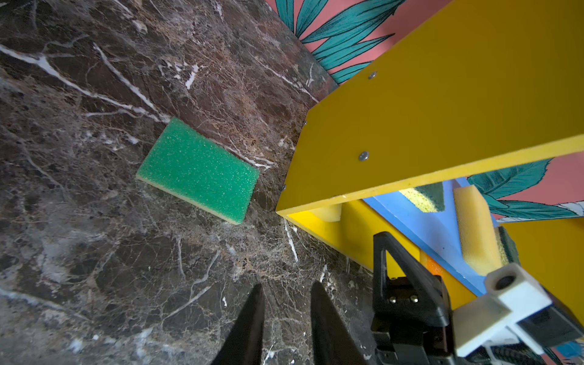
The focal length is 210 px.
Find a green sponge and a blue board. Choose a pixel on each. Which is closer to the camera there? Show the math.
Green sponge: pixel (187, 166), depth: about 21.6 cm
Blue board: pixel (430, 230), depth: about 24.5 cm
Compare the depths: 21.6 < 24.5
Closer to the camera: green sponge
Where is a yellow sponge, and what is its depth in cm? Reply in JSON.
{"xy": [479, 246], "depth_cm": 27.4}
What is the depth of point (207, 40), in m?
0.296
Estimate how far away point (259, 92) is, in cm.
33.0
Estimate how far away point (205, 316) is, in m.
0.211
